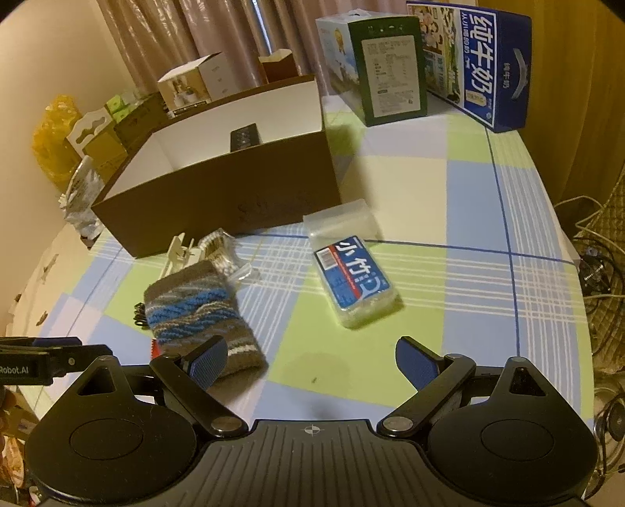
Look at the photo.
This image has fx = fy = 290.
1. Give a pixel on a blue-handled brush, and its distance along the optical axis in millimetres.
Blue-handled brush not visible.
2. Distance, the surface at [524, 76] to the blue label at [353, 279], in millimetres?
Approx. 463 mm.
3. Looking at this photo, what's the depth of the surface at [90, 168], in millimetres?
Approx. 942 mm.
4. how far the brown open box at [218, 195] from the surface at [222, 96]
[millimetres]
Approx. 449 mm.
5. Not the pixel distance, the real one: how far is the striped knitted pouch at [195, 312] from the surface at [297, 102], in millimetres?
Approx. 396 mm.
